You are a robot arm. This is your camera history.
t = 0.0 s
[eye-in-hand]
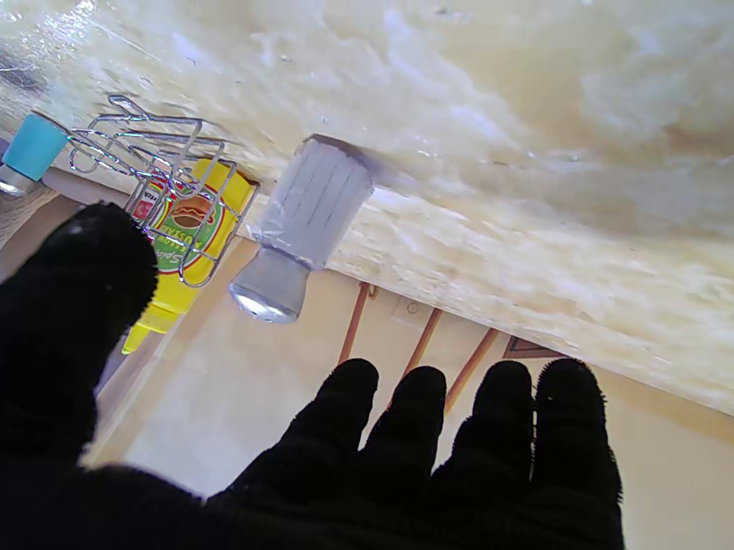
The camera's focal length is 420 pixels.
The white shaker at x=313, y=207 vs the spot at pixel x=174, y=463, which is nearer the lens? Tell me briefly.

The white shaker at x=313, y=207 sits closer.

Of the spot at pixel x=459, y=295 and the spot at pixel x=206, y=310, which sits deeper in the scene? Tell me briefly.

The spot at pixel x=206, y=310, I'd say.

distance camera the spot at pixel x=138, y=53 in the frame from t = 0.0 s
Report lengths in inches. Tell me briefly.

I'd say 8.2 inches.

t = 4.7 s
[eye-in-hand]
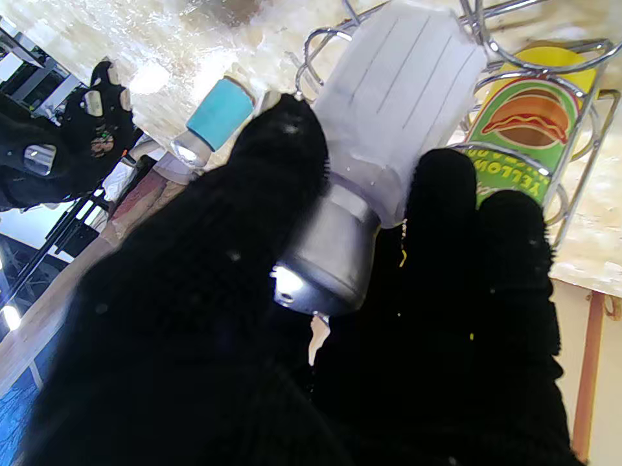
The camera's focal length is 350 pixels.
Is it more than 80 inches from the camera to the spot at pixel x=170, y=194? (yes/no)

No

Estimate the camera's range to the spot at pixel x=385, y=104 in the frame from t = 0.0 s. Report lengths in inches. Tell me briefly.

The depth is 6.4 inches.

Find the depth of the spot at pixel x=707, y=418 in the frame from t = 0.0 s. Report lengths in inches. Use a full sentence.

The camera is 14.3 inches from the spot at pixel x=707, y=418 in the frame from t = 0.0 s.

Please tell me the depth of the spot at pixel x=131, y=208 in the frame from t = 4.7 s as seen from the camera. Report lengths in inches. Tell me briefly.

The depth is 37.4 inches.

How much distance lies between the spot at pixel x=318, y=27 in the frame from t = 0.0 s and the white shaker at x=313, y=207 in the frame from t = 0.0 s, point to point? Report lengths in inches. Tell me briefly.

Best guess: 3.1 inches.

